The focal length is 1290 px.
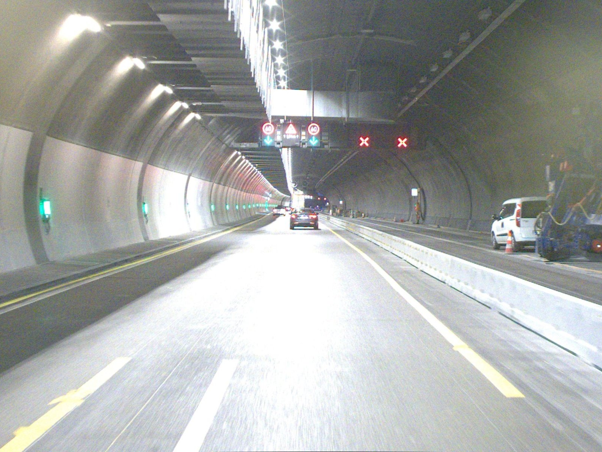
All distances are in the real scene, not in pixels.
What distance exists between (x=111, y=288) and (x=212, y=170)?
5314 centimetres

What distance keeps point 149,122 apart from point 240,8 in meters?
19.0

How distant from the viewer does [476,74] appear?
52829mm

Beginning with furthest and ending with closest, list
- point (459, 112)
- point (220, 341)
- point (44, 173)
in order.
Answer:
1. point (459, 112)
2. point (44, 173)
3. point (220, 341)

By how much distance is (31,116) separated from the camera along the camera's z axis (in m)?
27.4

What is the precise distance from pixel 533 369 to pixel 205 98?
3612 centimetres

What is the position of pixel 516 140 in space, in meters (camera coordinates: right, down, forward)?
(9.99, -3.92, 59.47)

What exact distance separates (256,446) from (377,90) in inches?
1884

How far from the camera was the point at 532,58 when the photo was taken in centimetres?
4330

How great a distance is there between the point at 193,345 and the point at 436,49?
127 ft

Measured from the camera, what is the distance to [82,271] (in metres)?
27.3

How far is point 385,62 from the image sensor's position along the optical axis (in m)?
58.5

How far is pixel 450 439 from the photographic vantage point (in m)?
8.48

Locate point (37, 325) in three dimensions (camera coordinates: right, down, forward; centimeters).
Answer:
(-330, 124, 1617)

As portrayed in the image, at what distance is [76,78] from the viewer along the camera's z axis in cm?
2961

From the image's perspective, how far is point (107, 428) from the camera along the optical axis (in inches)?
348

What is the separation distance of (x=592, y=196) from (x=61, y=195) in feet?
52.2

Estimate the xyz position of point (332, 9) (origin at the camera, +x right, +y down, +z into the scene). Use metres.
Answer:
(1.04, -7.13, 42.65)

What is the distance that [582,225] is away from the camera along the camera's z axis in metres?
37.3

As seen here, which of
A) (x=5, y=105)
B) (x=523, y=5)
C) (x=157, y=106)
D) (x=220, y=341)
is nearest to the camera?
(x=220, y=341)

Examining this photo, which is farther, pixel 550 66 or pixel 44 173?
pixel 550 66

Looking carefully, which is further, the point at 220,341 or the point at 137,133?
the point at 137,133

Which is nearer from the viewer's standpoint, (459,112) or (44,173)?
(44,173)
